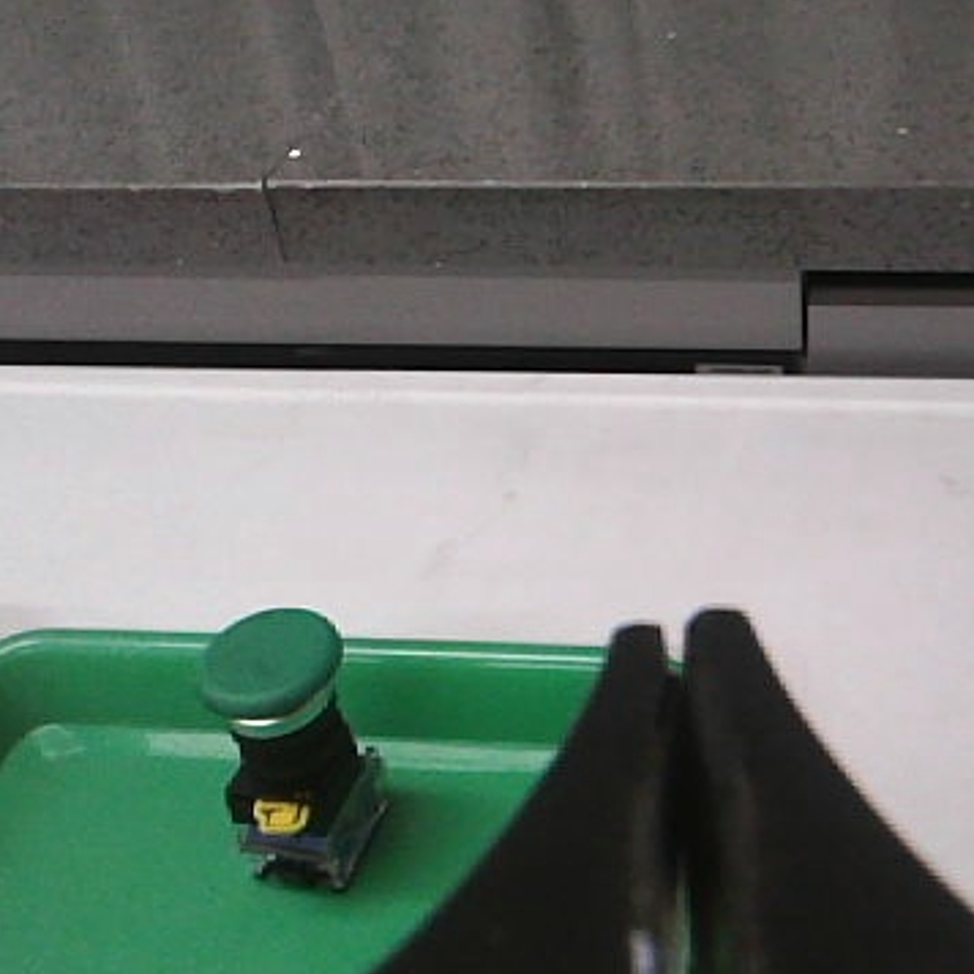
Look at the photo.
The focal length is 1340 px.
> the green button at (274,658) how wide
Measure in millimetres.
I'd estimate 36 mm.
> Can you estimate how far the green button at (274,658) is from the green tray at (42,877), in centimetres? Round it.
12 cm
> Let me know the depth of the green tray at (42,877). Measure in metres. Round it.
It's 0.40 m away.
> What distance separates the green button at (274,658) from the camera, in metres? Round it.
Roughly 0.36 m from the viewpoint.
